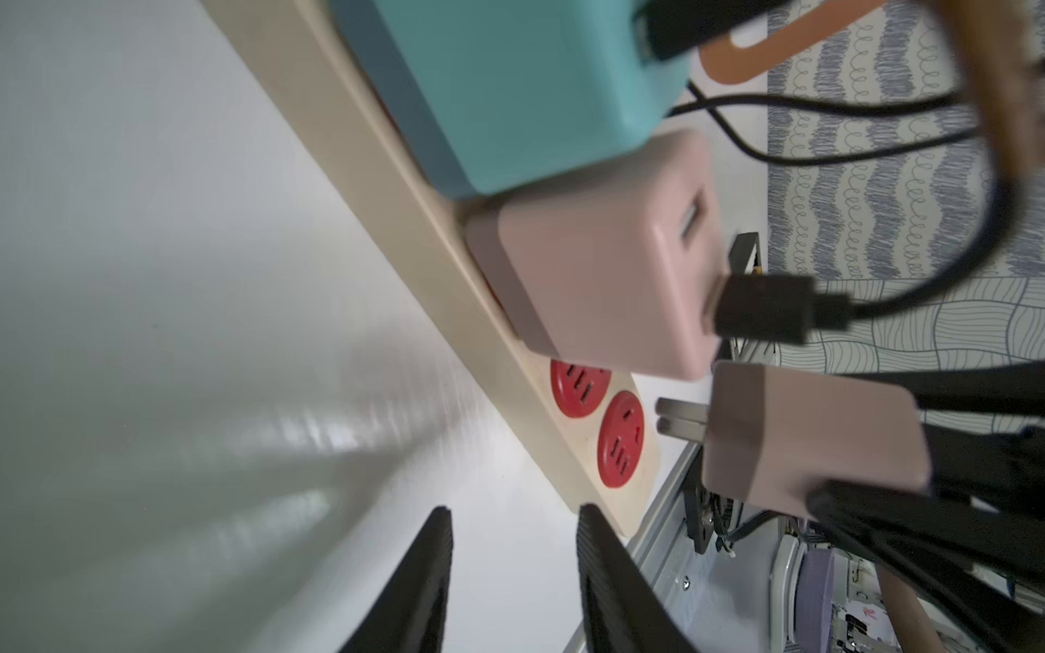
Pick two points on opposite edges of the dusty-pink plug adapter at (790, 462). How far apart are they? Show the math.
Physical size ~ 3.8 cm
Endpoints: (783, 513), (805, 371)
Size in the image = sqrt((805 - 783)**2 + (513 - 371)**2) = 144 px
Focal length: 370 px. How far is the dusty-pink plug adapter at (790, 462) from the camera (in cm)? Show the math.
Depth = focal length * physical size / size in the image = 370 * 3.8 / 144 = 9.8 cm
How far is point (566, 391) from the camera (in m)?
0.12
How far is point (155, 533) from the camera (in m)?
0.07
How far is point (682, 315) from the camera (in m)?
0.06
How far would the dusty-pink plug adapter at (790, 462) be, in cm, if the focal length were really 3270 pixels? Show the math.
Depth = focal length * physical size / size in the image = 3270 * 3.8 / 144 = 86.3 cm
